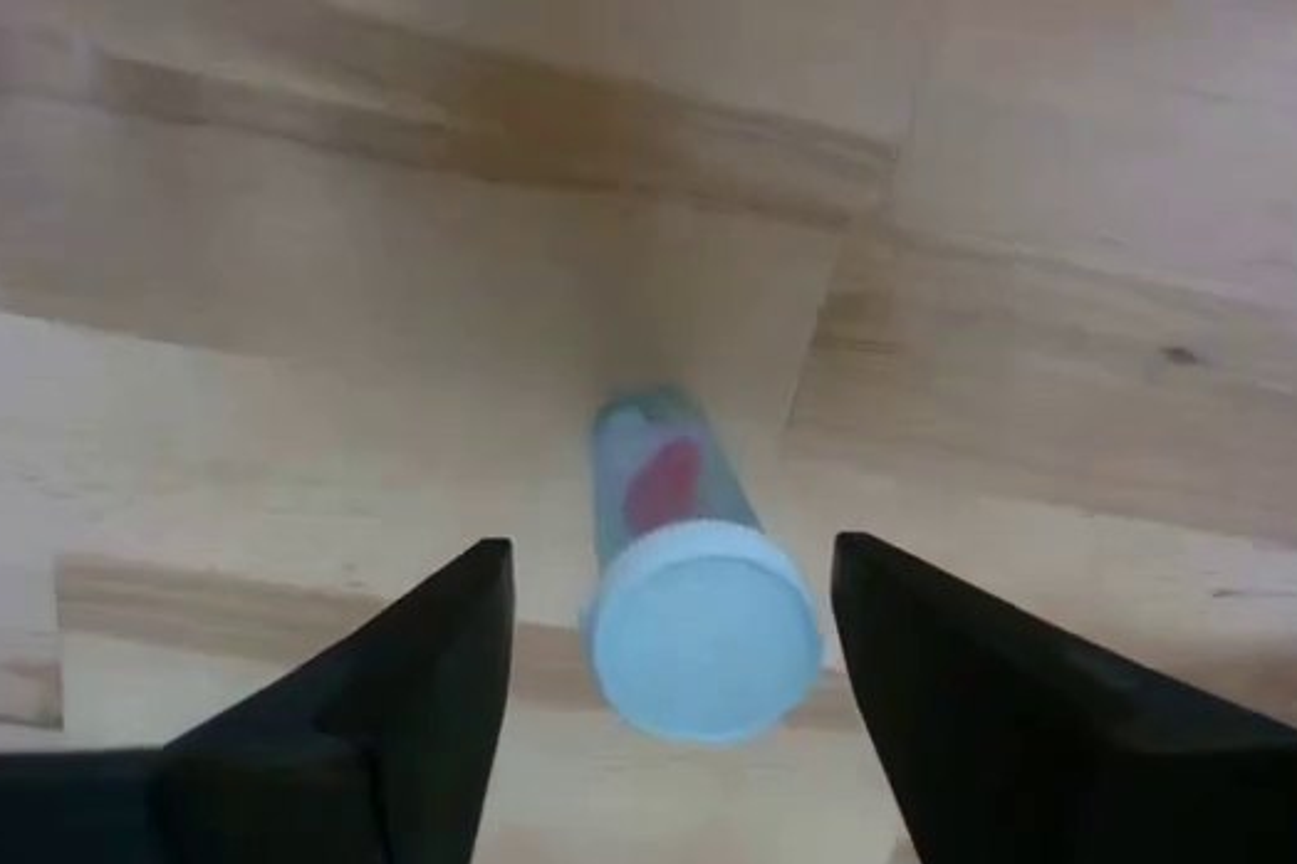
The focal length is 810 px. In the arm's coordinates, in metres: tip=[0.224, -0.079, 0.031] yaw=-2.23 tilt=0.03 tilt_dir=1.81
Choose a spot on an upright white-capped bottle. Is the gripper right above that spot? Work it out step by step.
Upright white-capped bottle: at (684, 595)
Where the gripper would land: (693, 580)
Error right in the image ≈ -0.002 m
Error up in the image ≈ 0.010 m
Image right, in the arm's axes = (cos(yaw), sin(yaw)) = (cos(-2.23), sin(-2.23)) = (-0.612, -0.790)
Image up, in the arm's axes = (-sin(yaw), cos(yaw)) = (0.790, -0.612)
Move = error right × image right + error up × image up = -0.002 × (-0.612, -0.790) + 0.010 × (0.790, -0.612) = (0.009, -0.005) m
New position = tip + move = (0.224, -0.079) + (0.009, -0.005) = (0.233, -0.084) m
Length of the move = √(0.009² + (-0.005)²) = 0.010 m
Lined up (within 0.02 m)? 0.010 < 0.02, so yes
